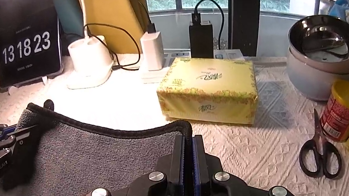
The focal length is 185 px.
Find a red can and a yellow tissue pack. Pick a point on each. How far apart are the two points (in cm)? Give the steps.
Red can: pixel (342, 110), depth ≈ 15.9 cm
Yellow tissue pack: pixel (207, 90), depth ≈ 21.2 cm
Gap across the image ≈ 16.1 cm
Depth gap = 21.2 - 15.9 = 5.3 cm
Straight-line distance = √(gap across the image² + depth gap²) = √(16.1² + 5.3²) = 16.9 cm
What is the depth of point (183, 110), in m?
0.232
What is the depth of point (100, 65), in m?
0.360
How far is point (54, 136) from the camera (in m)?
0.172
